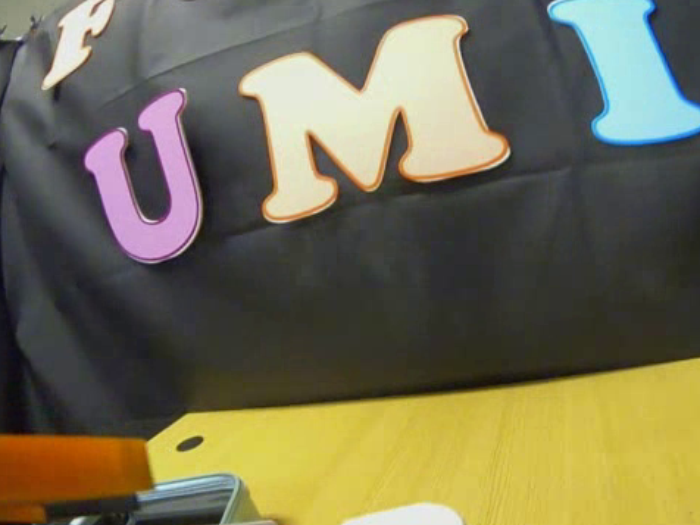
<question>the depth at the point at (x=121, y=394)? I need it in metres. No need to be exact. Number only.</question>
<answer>0.98</answer>
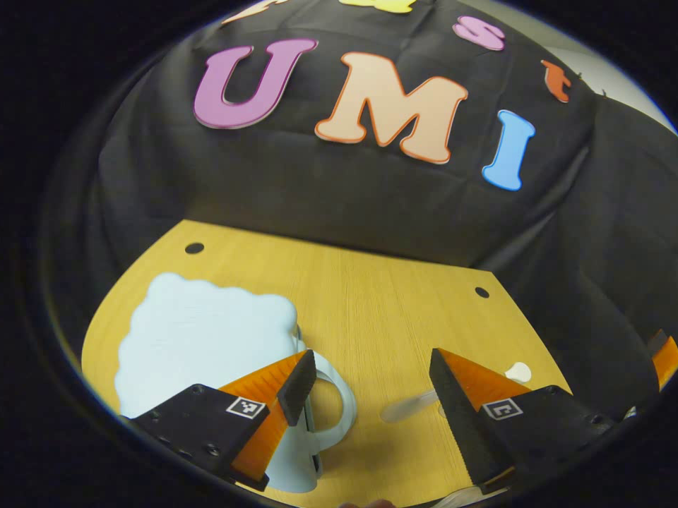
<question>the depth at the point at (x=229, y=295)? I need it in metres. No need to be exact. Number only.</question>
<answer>0.24</answer>
